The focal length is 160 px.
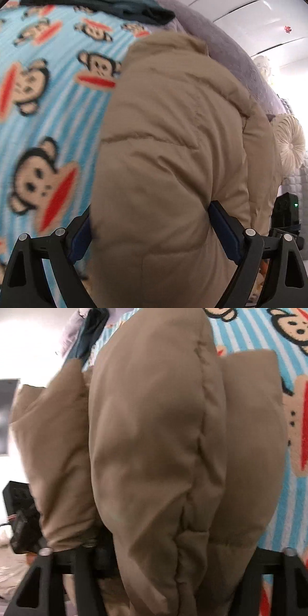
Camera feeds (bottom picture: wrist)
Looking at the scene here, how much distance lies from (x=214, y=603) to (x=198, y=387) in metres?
0.100

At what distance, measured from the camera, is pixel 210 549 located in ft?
0.196

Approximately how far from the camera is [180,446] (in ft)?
0.177

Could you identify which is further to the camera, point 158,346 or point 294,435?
point 294,435

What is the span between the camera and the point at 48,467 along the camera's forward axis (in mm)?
87

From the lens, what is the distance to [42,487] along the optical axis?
0.087 meters

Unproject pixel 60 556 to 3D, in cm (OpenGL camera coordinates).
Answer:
(-5.9, -5.6, -7.4)

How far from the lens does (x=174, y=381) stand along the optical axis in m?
0.049

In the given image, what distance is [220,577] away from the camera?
5.4 cm

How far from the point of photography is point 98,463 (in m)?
0.064

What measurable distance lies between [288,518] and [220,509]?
61mm

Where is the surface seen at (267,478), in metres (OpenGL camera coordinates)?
(0.046, -0.006, -0.054)

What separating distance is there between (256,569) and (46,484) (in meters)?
0.130

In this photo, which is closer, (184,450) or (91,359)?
(184,450)

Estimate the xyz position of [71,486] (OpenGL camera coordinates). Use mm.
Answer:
(-51, -14, -89)

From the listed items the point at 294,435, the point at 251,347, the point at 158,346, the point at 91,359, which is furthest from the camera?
the point at 91,359

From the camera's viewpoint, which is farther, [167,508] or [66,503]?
[66,503]

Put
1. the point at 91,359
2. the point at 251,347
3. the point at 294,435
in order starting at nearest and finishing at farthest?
the point at 294,435, the point at 251,347, the point at 91,359

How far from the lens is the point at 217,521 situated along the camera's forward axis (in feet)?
0.199

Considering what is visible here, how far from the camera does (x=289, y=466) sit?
7.4 cm

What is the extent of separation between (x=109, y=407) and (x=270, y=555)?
11.1 cm
